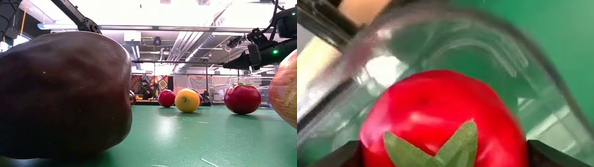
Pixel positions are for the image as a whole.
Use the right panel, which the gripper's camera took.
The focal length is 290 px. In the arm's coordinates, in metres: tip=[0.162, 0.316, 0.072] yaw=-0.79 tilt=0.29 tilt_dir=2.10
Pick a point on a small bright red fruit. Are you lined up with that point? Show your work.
Small bright red fruit: pixel (444, 165)
Spot straight below the gripper: (446, 156)
Error right in the image ≈ 0.003 m
Error up in the image ≈ 0.007 m, after correcting for the viewing angle (in raw pixels, the point is below the landing spot)
Image right, in the arm's axes = (cos(yaw), sin(yaw)) = (cos(-0.79), sin(-0.79)) = (0.704, -0.710)
Image up, in the arm's axes = (-sin(yaw), cos(yaw)) = (0.710, 0.704)
Move = error right · image right + error up · image up = 0.003 · (0.704, -0.710) + 0.007 · (0.710, 0.704) = (0.007, 0.003) m
New position = tip + move = (0.162, 0.316) + (0.007, 0.003) = (0.169, 0.319) m
Distance to move = √(0.007² + 0.003²) = 0.008 m
Lined up (within 0.02 m)? 0.008 < 0.02, so yes
